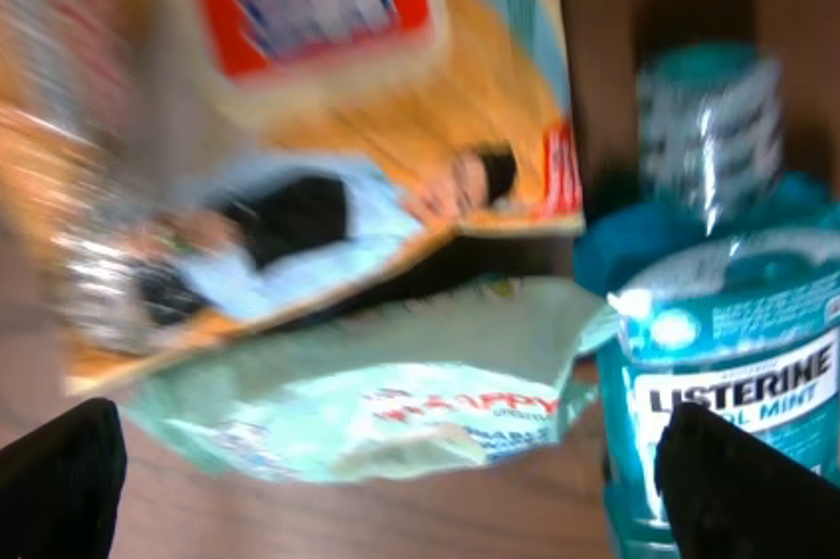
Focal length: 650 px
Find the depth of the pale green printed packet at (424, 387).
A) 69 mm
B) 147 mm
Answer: B
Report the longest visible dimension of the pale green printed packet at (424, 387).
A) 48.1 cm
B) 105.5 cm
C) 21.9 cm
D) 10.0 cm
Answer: D
